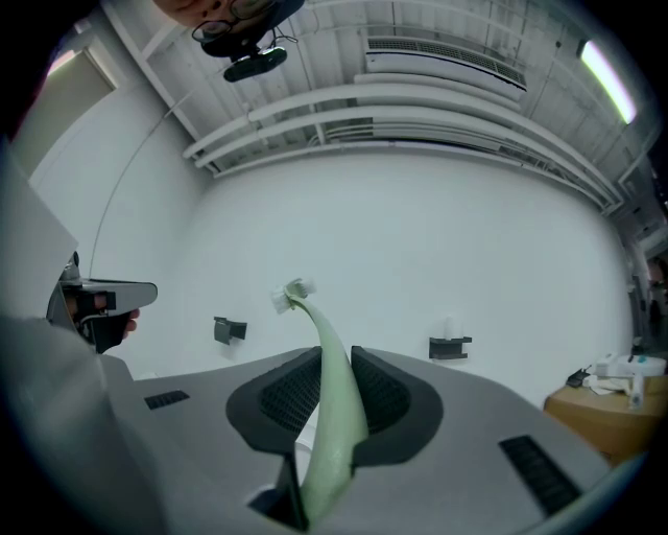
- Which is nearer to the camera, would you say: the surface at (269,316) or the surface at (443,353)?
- the surface at (443,353)
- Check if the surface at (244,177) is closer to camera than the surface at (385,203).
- no
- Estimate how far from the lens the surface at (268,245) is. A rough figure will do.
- 934 mm
